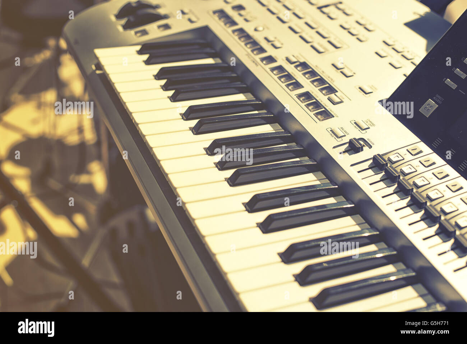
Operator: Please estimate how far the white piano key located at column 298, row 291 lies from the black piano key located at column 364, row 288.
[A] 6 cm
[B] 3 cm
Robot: A
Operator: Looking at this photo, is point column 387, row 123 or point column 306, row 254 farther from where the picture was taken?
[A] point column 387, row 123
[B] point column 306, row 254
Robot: A
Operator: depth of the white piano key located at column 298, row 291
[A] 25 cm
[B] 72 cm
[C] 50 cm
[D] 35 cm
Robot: C
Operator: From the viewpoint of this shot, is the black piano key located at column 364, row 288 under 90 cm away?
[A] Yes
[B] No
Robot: A
